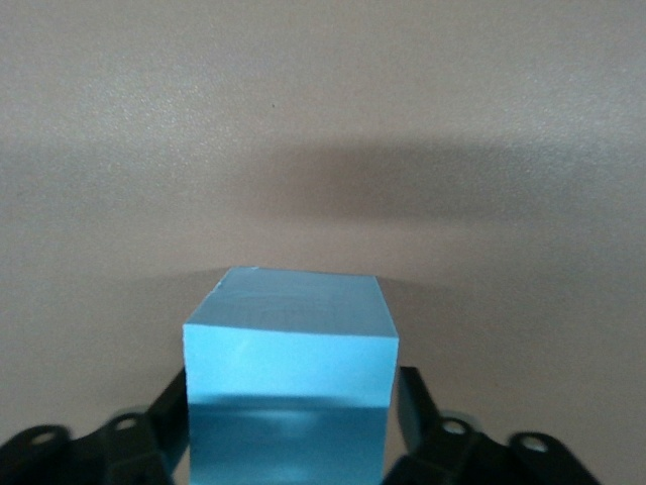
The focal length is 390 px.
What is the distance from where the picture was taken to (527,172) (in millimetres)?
157

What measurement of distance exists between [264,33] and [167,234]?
87 mm

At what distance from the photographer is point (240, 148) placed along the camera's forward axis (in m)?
0.15

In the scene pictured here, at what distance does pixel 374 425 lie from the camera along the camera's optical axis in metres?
0.11

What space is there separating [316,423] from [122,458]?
50 millimetres

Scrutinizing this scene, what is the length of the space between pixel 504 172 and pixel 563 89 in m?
0.04

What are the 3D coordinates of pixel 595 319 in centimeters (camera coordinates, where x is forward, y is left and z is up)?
(17.1, -11.9, -3.2)

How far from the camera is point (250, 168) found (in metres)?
0.15

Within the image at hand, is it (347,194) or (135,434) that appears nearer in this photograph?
(135,434)

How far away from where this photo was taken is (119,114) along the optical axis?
0.490ft

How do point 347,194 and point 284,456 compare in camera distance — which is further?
point 347,194

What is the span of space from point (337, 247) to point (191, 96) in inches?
3.21

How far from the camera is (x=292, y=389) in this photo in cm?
10.9

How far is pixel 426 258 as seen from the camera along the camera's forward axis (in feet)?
0.54

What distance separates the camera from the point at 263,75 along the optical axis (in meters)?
0.15

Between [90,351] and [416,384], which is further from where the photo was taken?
[90,351]

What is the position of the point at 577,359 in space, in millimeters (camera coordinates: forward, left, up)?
(175, -114, -51)

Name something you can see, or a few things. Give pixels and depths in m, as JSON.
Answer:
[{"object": "blue block", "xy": [290, 380], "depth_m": 0.109}]
